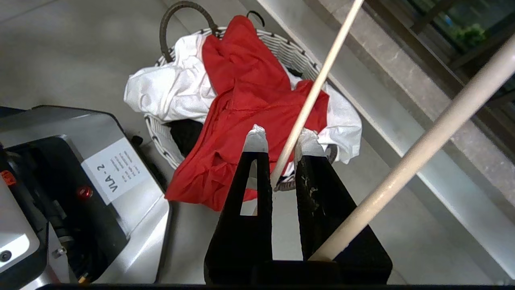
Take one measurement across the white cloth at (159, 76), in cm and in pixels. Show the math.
Real span ≈ 14.3 cm
Edge pixels: (130, 75), (208, 79)
Span in the image = √((208 − 130)² + (79 − 75)²) = 78 px
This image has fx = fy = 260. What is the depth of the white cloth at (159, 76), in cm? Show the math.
Depth = focal length × real span / span in the image = 260 × 14.3 / 78 = 47.7 cm
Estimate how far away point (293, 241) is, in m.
0.770
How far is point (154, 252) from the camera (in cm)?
49.8
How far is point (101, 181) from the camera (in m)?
0.517
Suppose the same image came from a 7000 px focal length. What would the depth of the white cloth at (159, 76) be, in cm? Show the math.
Depth = focal length × real span / span in the image = 7000 × 14.3 / 78 = 1283.3 cm
